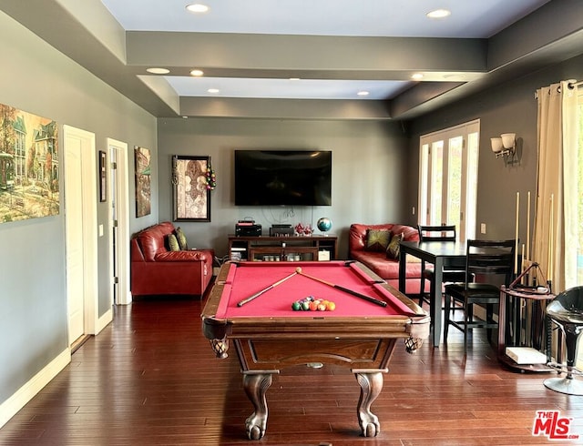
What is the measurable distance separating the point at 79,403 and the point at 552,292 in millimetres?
3916

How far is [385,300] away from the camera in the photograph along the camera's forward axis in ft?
10.2

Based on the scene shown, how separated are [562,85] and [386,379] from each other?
288 centimetres

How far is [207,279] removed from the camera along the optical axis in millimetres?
6961

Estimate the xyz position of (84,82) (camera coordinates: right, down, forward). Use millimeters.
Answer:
(-2028, -1377, 4641)

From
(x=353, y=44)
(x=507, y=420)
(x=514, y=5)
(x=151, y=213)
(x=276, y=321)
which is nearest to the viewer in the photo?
(x=276, y=321)

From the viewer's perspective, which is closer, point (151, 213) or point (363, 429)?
point (363, 429)

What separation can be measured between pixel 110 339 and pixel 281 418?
241 centimetres

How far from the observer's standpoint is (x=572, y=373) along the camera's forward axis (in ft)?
12.1

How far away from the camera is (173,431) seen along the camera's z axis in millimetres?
3002

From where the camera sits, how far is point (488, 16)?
4.02 m

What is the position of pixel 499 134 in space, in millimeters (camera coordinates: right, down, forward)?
(2331, -995, 5312)

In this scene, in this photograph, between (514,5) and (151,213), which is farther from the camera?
(151,213)

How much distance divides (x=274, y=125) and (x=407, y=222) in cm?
293

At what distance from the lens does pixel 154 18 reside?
405 centimetres

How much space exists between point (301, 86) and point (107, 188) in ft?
9.77

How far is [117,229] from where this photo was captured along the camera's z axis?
19.9 feet

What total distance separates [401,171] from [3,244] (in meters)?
6.75

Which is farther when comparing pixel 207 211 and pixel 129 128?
pixel 207 211

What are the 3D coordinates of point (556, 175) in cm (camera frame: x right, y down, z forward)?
(229, -41, 410)

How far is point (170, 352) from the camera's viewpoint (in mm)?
4441

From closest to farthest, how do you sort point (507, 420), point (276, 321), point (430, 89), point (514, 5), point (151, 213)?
point (276, 321) → point (507, 420) → point (514, 5) → point (430, 89) → point (151, 213)

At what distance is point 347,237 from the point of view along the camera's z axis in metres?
8.54
